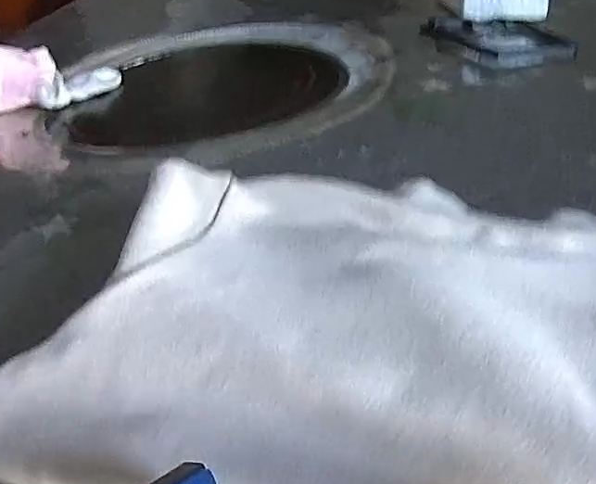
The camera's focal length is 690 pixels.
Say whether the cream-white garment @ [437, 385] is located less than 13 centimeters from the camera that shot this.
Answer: No.
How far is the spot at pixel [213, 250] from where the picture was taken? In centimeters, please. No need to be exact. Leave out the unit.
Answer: 25
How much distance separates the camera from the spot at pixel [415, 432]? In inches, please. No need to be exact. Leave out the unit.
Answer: 7
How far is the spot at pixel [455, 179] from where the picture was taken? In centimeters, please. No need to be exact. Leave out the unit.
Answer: 34
